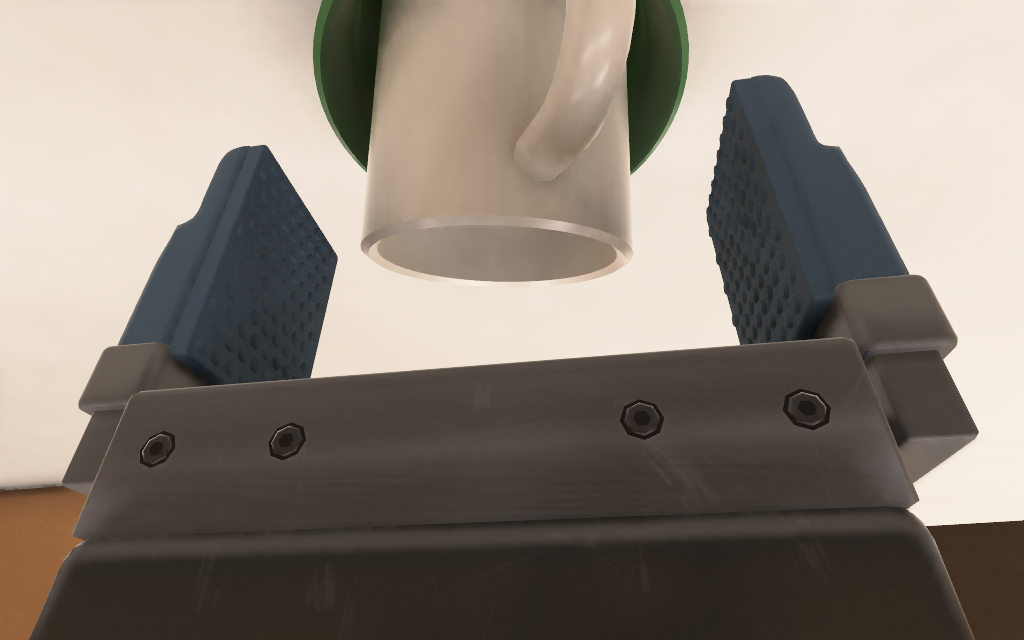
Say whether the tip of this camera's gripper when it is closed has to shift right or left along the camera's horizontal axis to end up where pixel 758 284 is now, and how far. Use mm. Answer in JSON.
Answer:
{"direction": "right", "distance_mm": 46}

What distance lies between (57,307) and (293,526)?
337 mm

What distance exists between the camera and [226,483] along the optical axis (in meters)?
0.067

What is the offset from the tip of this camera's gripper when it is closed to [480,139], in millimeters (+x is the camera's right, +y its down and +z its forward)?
(-4, -6, -13)

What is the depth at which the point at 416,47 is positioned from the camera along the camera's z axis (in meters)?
0.124

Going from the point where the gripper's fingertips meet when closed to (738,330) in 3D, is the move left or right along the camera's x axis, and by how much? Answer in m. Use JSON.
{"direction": "right", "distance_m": 0.049}

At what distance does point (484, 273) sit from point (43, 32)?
0.532 feet

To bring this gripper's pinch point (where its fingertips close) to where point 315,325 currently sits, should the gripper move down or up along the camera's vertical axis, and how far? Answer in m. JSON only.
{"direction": "down", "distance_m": 0.033}

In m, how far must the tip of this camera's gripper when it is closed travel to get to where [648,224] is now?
0.154

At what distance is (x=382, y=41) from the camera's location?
137 millimetres

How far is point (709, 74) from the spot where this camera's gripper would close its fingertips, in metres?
0.117

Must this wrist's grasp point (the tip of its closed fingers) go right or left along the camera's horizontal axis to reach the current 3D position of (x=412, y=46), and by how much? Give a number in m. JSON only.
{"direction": "left", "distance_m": 0.020}

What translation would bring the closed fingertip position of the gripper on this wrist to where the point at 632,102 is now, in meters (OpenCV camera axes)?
(0.040, -0.036, 0.045)

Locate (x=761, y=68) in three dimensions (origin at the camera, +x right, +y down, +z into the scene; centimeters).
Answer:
(8.9, -9.0, 19.8)

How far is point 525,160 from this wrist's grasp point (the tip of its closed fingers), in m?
0.019

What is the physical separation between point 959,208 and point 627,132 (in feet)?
0.725

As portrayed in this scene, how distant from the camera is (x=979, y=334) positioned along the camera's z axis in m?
0.367

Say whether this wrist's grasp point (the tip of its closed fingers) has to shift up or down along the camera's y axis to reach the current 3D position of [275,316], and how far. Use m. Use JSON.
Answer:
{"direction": "down", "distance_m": 0.031}

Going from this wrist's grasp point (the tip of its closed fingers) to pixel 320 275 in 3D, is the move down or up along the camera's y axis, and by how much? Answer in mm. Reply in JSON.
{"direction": "down", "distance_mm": 21}

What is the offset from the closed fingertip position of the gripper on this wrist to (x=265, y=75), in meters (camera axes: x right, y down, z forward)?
(-0.084, -0.054, 0.066)
